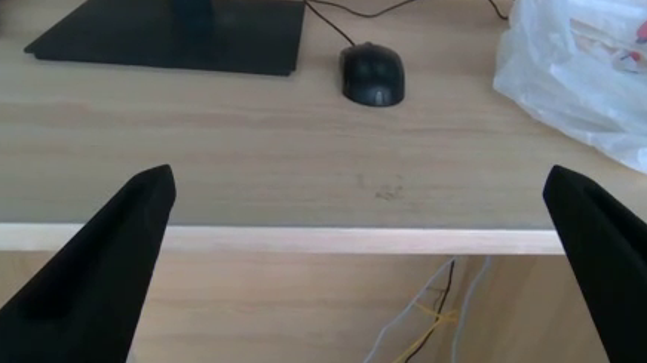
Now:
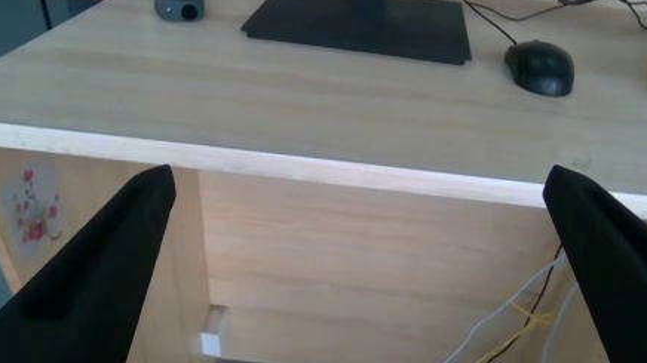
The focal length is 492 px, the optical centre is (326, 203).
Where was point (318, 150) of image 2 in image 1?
[56, 210]
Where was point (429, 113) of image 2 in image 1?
[226, 142]
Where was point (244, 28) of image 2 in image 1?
[29, 49]
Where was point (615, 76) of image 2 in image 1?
[458, 76]
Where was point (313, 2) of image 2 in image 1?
[131, 11]
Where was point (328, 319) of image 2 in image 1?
[237, 337]
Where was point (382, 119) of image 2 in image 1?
[161, 156]
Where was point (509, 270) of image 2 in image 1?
[413, 268]
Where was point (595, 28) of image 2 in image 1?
[452, 21]
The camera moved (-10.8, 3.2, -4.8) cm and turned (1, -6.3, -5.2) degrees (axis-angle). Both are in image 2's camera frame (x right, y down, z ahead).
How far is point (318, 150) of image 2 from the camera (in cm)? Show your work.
In image 1: (56, 210)
Lens distortion: small
Without the rotation = (56, 210) rotated by (-1, 6.3, 5.2) degrees = (123, 197)
Disparity in x = 123 - 318 = -195 px
Pixels from centre = 123 - 326 = -203 px
Depth = (focal length · move right - pixels from centre · move ahead) / disparity = (492 · (-10.8) - (-203) · (-4.8)) / (-195) = (-5313.6 - 974.4) / (-195) = -6288 / (-195) = 32.2 cm
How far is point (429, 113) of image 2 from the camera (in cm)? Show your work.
In image 1: (226, 142)
Lens distortion: small
Without the rotation = (226, 142) rotated by (-1, 6.3, 5.2) degrees = (287, 145)
Disparity in x = 287 - 429 = -142 px
Pixels from centre = 287 - 326 = -39 px
Depth = (focal length · move right - pixels from centre · move ahead) / disparity = (492 · (-10.8) - (-39) · (-4.8)) / (-142) = (-5313.6 - 187.2) / (-142) = -5500.8 / (-142) = 38.7 cm
